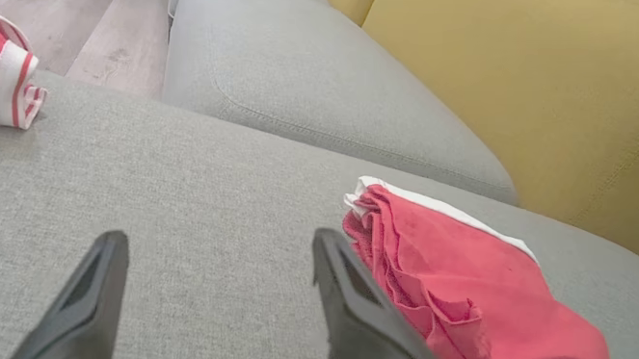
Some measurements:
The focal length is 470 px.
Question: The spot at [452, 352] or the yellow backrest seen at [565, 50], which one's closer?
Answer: It's the spot at [452, 352].

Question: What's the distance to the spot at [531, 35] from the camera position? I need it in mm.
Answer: The camera is 997 mm from the spot at [531, 35].

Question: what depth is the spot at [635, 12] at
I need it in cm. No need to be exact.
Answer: I'd estimate 85 cm.

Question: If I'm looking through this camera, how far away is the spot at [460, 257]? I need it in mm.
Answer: It's 302 mm away.

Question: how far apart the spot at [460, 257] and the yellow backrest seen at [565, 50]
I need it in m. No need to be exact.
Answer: ~0.75 m

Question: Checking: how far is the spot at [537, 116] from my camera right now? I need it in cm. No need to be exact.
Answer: Maybe 92 cm.

